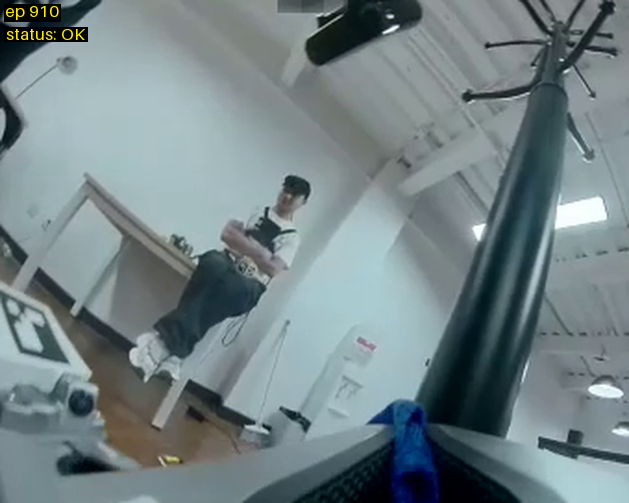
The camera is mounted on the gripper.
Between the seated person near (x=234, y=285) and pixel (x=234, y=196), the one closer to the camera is the seated person near (x=234, y=285).
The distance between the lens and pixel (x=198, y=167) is two hundred forty-four centimetres.
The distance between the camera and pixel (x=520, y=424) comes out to three hundred sixteen centimetres.
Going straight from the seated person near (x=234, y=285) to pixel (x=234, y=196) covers one hundred thirty-three centimetres.
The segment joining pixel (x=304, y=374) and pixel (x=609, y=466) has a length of six hundred centimetres.
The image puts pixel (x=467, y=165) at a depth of two hundred nine centimetres.
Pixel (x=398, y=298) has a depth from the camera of two hundred ninety centimetres.
